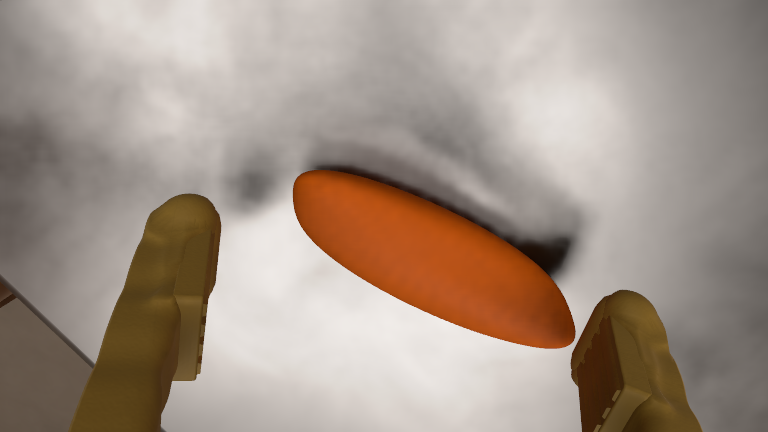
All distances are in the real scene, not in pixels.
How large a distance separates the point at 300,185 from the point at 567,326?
8.9 centimetres

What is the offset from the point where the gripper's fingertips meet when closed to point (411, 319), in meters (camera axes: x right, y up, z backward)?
(0.003, -0.016, -0.031)

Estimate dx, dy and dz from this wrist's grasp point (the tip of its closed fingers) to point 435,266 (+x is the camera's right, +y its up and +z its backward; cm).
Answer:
(0.8, 0.6, 0.2)

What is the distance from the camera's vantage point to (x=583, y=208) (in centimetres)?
14.7

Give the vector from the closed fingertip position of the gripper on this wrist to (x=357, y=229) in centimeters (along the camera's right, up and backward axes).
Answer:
(-1.3, 1.6, 0.3)

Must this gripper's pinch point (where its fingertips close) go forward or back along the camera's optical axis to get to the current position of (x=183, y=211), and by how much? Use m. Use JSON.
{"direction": "back", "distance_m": 0.021}

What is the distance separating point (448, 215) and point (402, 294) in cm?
2.6

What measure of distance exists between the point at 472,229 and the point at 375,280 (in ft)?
0.102

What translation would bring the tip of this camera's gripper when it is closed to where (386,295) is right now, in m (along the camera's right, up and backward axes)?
(-0.005, -0.007, -0.028)

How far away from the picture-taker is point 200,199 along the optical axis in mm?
118

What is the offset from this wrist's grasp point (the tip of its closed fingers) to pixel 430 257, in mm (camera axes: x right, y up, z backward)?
(7, 8, 2)

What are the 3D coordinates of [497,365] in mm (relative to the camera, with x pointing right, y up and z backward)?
(40, -53, -172)

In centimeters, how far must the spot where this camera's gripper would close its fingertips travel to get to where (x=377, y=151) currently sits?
4.0

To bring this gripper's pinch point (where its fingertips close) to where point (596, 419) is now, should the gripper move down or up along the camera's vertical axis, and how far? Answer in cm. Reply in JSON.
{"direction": "down", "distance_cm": 2.5}

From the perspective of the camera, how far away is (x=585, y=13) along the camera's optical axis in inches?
4.90

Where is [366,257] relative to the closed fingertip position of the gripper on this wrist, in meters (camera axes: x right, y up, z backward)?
(-0.011, 0.008, 0.000)

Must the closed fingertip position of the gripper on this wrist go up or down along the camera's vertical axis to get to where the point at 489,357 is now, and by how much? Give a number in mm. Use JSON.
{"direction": "down", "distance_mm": 31}

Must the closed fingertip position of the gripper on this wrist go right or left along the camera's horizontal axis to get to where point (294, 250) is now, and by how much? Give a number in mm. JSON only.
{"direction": "left", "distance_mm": 35}

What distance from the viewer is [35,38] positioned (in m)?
0.132

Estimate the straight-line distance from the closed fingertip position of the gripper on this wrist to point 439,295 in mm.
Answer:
10
